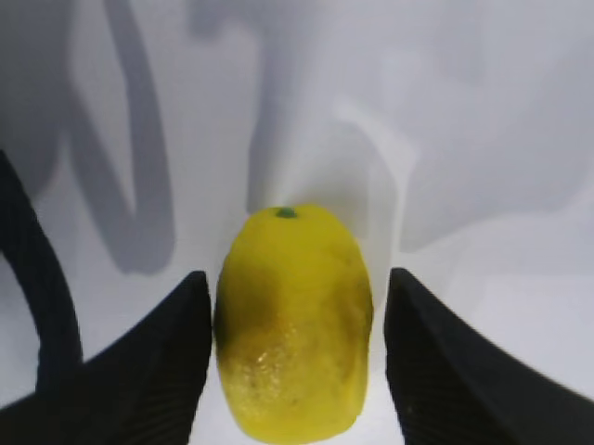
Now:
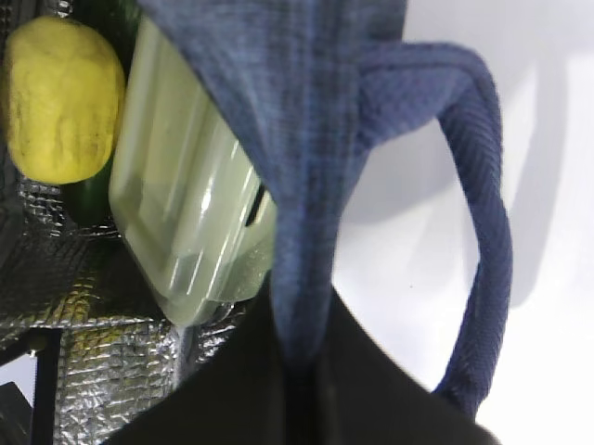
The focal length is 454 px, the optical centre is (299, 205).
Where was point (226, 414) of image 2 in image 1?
on the gripper
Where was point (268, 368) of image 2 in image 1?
on the gripper
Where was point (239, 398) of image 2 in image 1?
on the gripper
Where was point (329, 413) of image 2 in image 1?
on the gripper
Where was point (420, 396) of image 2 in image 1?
on the gripper
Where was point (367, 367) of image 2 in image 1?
on the gripper
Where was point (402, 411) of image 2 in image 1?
on the gripper
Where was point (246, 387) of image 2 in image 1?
on the gripper
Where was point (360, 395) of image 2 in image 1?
on the gripper
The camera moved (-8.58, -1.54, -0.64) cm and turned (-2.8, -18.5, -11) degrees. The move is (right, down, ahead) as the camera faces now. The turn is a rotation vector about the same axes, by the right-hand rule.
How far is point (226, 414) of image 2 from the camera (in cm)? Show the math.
Same point in image 1: it moves with the camera, so can't triangulate
Depth by eye ≈ 6.2 cm
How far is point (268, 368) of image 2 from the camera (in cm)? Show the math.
Same point in image 1: it moves with the camera, so can't triangulate
Depth by eye ≈ 7.6 cm
